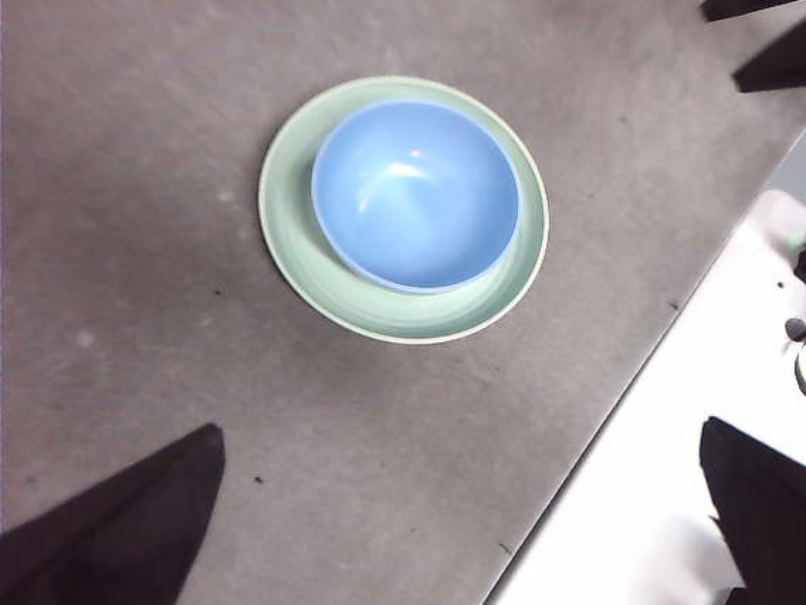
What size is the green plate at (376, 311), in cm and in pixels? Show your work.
True size ≈ 20.4 cm
Opposite edges: (260, 210), (547, 210)
Size in pixels = 547 - 260 = 287 px
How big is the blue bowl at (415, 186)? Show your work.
True size ≈ 13.7 cm
Opposite edges: (312, 195), (518, 195)
Size in pixels = 518 - 312 = 206 px
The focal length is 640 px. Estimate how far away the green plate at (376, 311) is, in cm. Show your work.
Distance = focal length · true size / size in pixels = 640 · 20.4 / 287 = 45.5 cm
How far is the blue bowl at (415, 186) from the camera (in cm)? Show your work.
Distance = focal length · true size / size in pixels = 640 · 13.7 / 206 = 42.6 cm
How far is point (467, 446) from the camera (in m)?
0.424
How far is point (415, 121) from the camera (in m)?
0.444
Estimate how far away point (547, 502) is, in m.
0.425
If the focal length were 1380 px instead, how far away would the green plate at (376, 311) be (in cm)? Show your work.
Distance = focal length · true size / size in pixels = 1380 · 20.4 / 287 = 98.1 cm
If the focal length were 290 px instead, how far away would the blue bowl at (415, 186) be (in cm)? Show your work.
Distance = focal length · true size / size in pixels = 290 · 13.7 / 206 = 19.3 cm
